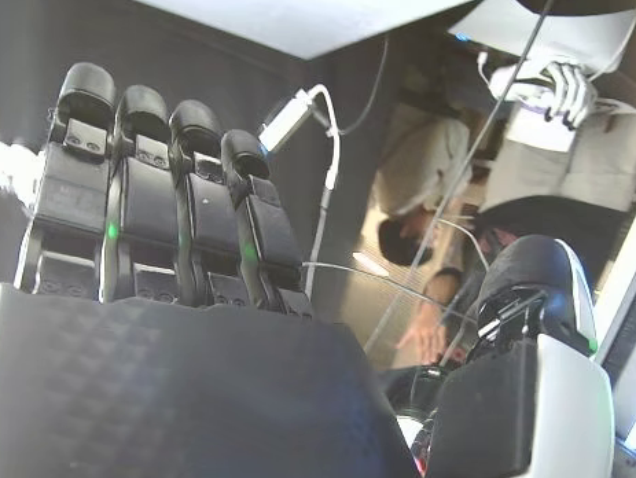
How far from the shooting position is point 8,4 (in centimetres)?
69.9

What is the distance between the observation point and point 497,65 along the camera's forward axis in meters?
1.042

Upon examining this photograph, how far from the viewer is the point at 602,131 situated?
50.72 inches

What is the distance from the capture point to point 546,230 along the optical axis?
1404 mm

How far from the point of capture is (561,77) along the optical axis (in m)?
0.903

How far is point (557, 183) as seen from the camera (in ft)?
4.500

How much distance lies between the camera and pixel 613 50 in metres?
0.877

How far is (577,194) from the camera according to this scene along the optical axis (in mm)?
1351
